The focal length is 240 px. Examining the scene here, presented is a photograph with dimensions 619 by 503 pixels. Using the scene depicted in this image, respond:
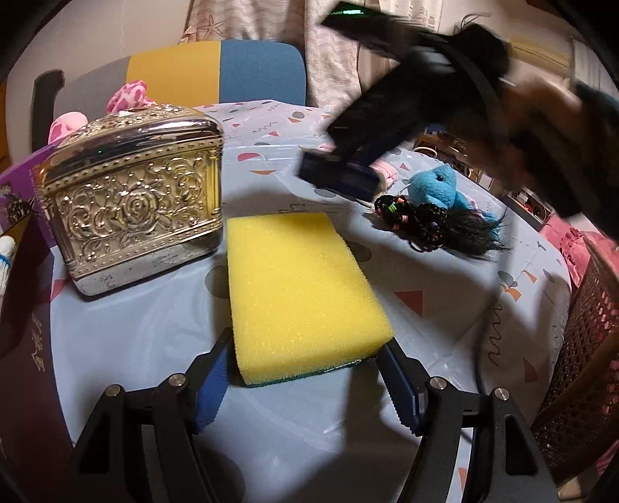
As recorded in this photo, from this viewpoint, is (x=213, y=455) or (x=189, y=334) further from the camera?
(x=189, y=334)

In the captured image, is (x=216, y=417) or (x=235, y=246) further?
(x=235, y=246)

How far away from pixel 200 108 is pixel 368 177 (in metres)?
0.743

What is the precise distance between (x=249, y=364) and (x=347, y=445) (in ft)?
0.190

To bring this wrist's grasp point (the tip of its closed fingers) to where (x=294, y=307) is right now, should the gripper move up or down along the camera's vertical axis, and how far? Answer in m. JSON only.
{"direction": "up", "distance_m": 0.018}

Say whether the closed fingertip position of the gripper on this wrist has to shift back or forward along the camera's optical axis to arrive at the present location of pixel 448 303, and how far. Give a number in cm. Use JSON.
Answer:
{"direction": "forward", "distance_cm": 2.9}

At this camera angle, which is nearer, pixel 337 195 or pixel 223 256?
pixel 223 256

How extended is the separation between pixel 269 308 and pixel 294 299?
0.49 inches

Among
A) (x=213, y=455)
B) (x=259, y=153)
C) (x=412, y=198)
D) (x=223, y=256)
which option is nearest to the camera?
(x=213, y=455)

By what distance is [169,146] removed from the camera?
97 mm

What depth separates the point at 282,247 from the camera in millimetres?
129

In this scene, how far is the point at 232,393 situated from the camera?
0.316 ft

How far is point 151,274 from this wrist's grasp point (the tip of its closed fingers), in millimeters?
109

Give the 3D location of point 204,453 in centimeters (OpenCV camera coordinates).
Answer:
(-4.4, 7.8, 7.2)

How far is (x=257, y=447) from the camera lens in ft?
0.259

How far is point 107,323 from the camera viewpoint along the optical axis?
105 millimetres

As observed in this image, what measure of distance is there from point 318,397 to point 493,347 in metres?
0.136

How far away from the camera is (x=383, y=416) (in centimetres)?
9.5

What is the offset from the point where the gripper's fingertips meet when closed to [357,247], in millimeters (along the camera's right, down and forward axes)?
(42, -54, 66)

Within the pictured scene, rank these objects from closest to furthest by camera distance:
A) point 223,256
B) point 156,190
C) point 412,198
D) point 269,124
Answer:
1. point 156,190
2. point 223,256
3. point 412,198
4. point 269,124

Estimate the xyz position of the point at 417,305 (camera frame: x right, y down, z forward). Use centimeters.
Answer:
(7.8, 2.5, 15.5)

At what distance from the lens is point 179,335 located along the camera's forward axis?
11.3 centimetres

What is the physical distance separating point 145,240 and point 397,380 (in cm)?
15.1

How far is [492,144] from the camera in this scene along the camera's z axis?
9.5cm

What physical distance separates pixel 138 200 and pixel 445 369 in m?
0.201

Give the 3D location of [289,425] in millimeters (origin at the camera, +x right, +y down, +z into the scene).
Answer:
(-8, 69, 89)

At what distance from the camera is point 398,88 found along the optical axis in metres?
0.086
